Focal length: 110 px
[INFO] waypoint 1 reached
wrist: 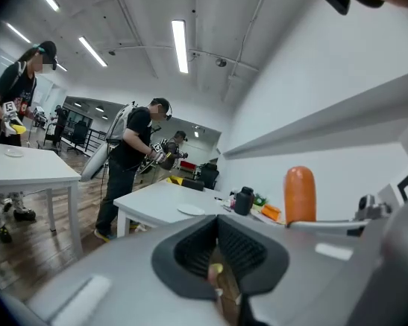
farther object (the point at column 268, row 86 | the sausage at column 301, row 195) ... the point at column 268, row 86
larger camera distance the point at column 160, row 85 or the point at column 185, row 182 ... the point at column 160, row 85
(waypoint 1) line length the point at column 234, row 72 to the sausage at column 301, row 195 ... 2.73 m
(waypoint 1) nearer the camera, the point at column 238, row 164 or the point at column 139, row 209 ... the point at column 139, row 209
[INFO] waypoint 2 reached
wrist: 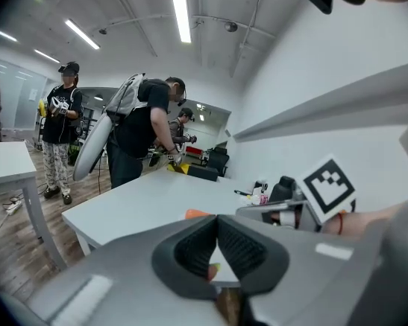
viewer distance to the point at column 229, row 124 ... 2.74 m
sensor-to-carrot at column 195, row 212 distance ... 0.34 m
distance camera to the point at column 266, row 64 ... 1.33 m
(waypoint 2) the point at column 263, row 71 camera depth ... 1.40 m
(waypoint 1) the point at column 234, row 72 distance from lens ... 1.93 m
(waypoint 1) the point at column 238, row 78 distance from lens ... 1.99 m
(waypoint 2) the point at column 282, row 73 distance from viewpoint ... 0.85 m
